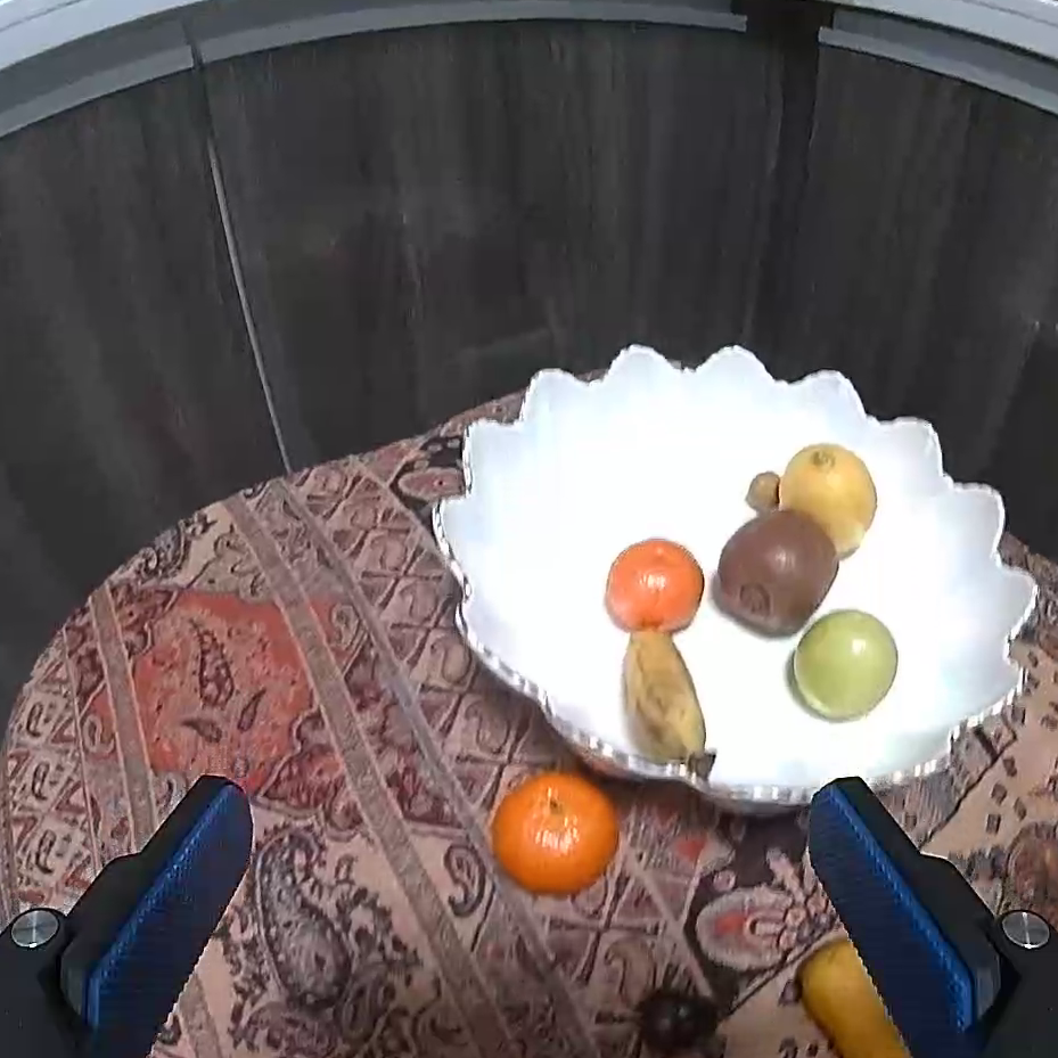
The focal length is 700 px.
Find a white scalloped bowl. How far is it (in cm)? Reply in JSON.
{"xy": [596, 451], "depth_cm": 38.5}
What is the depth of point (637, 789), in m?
0.288
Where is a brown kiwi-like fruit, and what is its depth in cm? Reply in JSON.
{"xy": [773, 568], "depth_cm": 30.6}
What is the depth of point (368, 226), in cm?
39.2
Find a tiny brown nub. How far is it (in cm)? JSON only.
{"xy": [760, 489], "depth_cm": 38.3}
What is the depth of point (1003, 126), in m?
0.302
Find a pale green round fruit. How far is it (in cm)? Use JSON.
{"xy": [843, 663], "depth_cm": 27.6}
